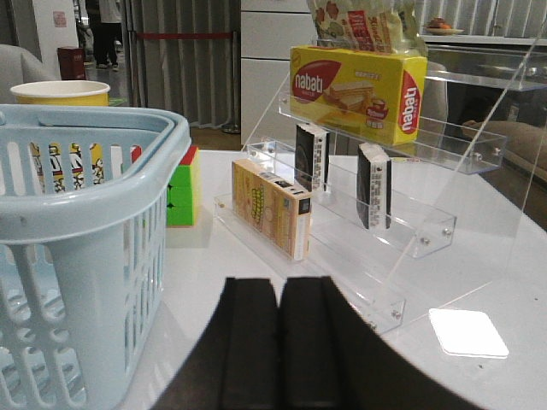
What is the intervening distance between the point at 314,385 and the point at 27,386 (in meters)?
0.271

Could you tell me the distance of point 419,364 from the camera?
1.186 feet

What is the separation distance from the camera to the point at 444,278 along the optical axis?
0.483m

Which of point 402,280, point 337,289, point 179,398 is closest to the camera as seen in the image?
point 179,398

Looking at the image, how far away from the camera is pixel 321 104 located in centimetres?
53.5

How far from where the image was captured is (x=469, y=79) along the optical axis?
427mm

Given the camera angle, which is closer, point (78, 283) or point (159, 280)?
point (78, 283)

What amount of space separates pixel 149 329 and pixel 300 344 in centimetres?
31.4

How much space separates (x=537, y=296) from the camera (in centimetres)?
45.6

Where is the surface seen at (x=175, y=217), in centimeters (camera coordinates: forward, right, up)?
(57.3, -13.0, -3.1)

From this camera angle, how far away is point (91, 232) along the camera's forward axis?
0.690 ft

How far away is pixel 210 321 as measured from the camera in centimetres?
9.4

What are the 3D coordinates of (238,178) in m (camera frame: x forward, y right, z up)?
(0.570, -0.044, 0.023)

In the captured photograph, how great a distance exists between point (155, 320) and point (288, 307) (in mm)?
337

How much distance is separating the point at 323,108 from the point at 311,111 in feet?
0.083

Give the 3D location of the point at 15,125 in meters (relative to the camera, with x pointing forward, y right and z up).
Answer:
(0.397, -0.238, 0.064)

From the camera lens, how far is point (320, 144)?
0.490m

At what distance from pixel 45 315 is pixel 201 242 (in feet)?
0.995

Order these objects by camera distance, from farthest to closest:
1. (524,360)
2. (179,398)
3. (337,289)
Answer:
(524,360)
(337,289)
(179,398)

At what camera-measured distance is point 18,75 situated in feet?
5.094

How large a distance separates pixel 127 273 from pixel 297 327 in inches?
8.50

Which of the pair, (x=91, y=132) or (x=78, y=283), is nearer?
(x=78, y=283)

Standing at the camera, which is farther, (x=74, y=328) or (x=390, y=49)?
(x=390, y=49)
